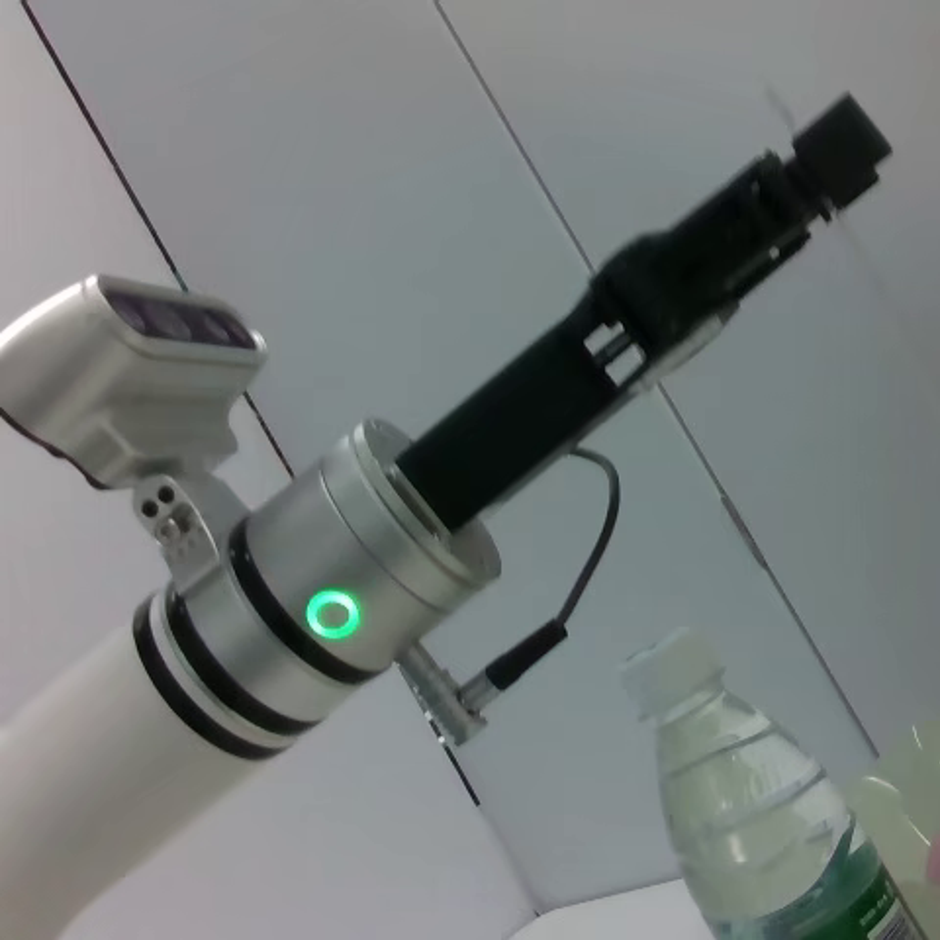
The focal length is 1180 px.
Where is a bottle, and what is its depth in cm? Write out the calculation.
Location: (776, 860)
Edges: (676, 852), (824, 771)
Apparent size = sqrt((824 - 676)^2 + (852 - 771)^2) = 169 px
Physical size ≈ 5.5 cm
Distance = focal length * physical size / apparent size = 1180 * 5.5 / 169 = 38.4 cm
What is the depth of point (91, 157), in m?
0.972
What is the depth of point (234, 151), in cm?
87.8
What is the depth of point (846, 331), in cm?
59.9
